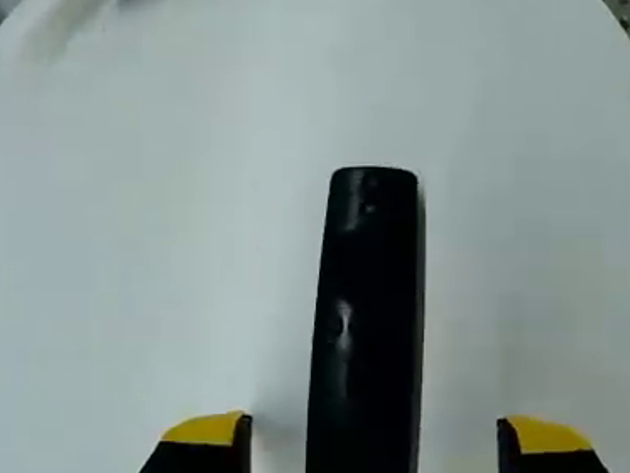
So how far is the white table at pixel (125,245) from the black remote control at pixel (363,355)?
About 13.3 cm apart.

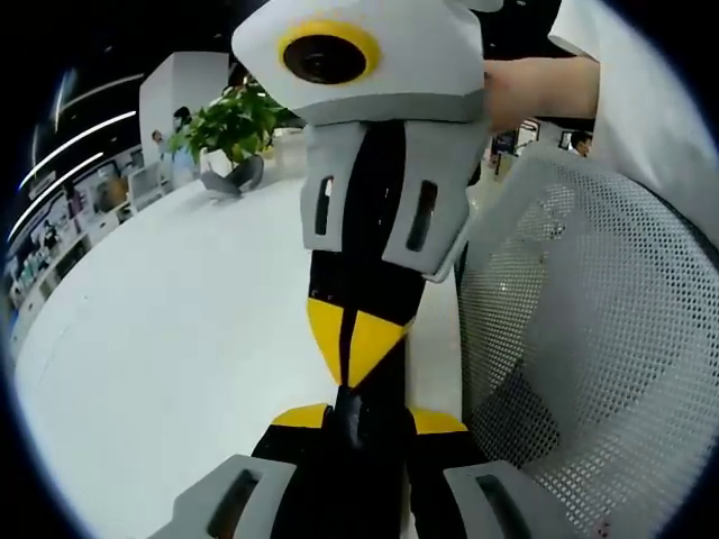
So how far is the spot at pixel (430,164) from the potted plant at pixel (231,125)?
About 61.5 cm apart.

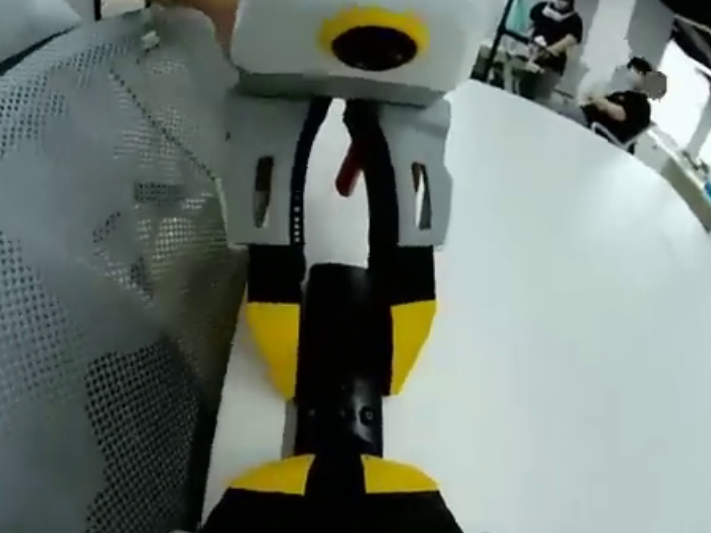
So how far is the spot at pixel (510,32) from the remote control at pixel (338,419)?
About 202.4 cm apart.

